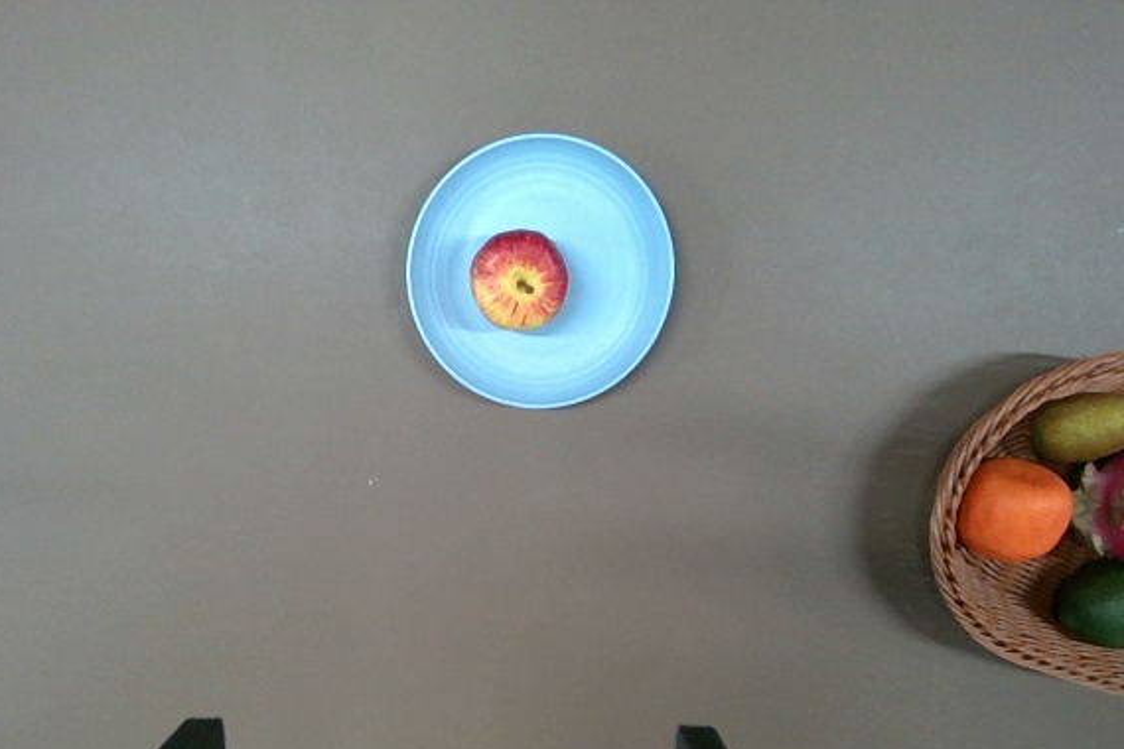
Input: A person facing the same way as the camera: which side of the dark green fruit at pixel (1091, 596) is the apple on for them, right or left?
Output: left
Input: If each were laid down on its own shelf, which would need the shorter shelf, the blue plate at pixel (561, 186) or the apple?
Output: the apple
Input: Would a coin placed midway between the apple and the dark green fruit at pixel (1091, 596) be on the left of the dark green fruit at pixel (1091, 596) in the photo?
Output: yes
Input: If a printer prints this photo starting from its top edge, which of the dark green fruit at pixel (1091, 596) or the apple gets printed first?
Output: the apple
Input: In a largest-first ranking, would it be wrong to place the blue plate at pixel (561, 186) ahead of the apple?
Output: no
